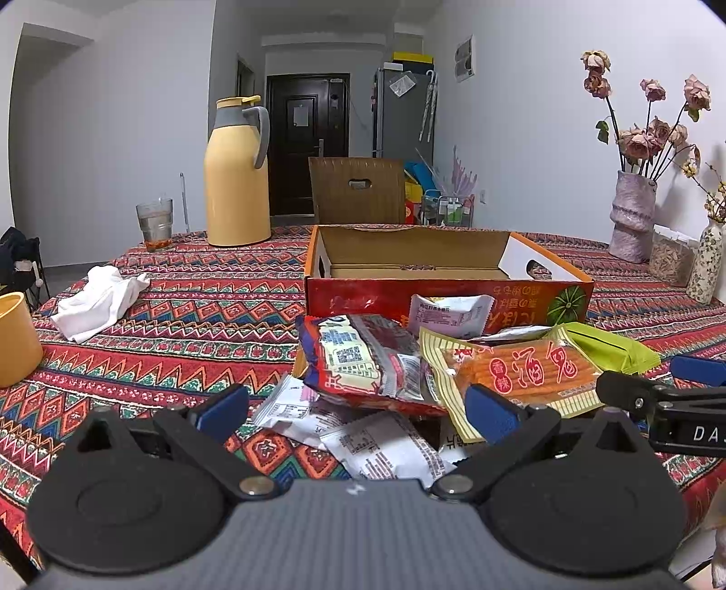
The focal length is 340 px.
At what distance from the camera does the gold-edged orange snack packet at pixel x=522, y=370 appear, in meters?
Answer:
0.213m
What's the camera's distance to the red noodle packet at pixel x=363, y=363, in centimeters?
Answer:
19.3cm
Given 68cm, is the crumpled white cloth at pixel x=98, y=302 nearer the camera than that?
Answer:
yes
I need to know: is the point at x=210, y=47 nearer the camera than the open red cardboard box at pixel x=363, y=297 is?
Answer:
no
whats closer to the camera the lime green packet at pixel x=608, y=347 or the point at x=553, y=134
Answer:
the lime green packet at pixel x=608, y=347
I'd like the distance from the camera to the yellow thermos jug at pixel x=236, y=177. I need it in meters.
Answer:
0.595m
